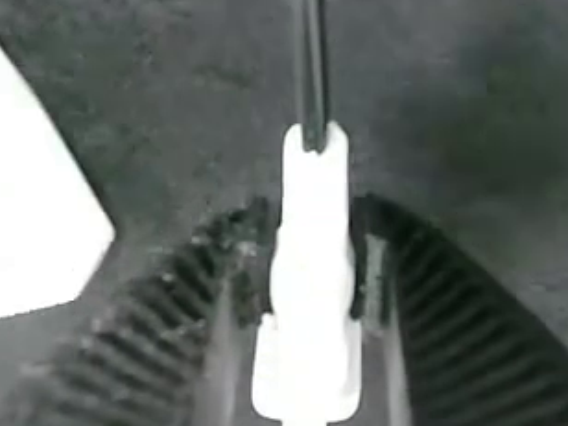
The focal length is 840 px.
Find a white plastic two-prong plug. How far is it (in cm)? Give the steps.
Position in the image: (325, 355)
Edge pixels: (270, 287), (355, 287)
Size in pixels = 355 - 270 = 85 px
True size ≈ 1.2 cm
Depth = focal length * true size / size in pixels = 840 * 1.2 / 85 = 11.9 cm
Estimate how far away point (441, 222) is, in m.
0.156
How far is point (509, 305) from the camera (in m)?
0.105
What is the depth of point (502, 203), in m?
0.152
